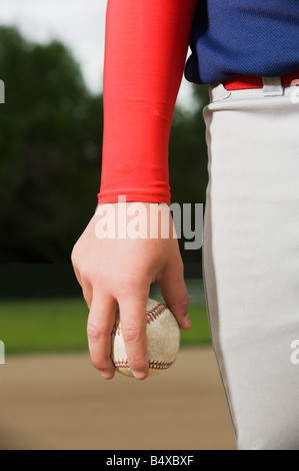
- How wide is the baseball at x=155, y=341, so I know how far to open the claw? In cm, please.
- Around 7.2 cm, I'd say.
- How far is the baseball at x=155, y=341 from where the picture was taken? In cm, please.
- Somewhere near 88.7 cm.
